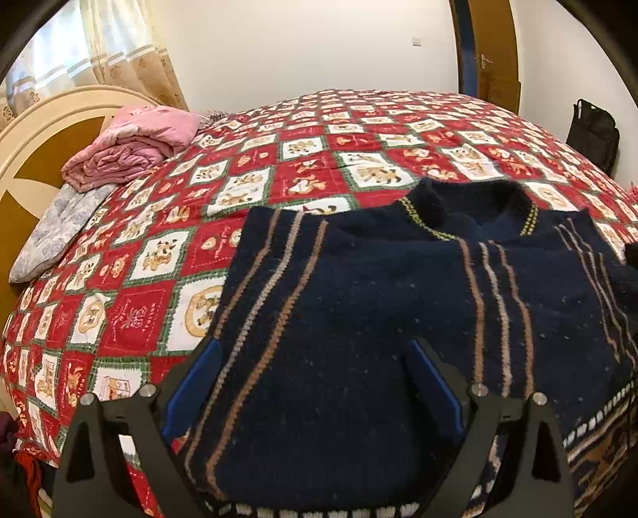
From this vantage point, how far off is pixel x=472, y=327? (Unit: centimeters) About 11.1 cm.
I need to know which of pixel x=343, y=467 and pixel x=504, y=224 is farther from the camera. Pixel x=504, y=224, by depth.
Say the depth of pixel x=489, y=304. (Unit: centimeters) The camera is 11.8 cm from pixel x=489, y=304.
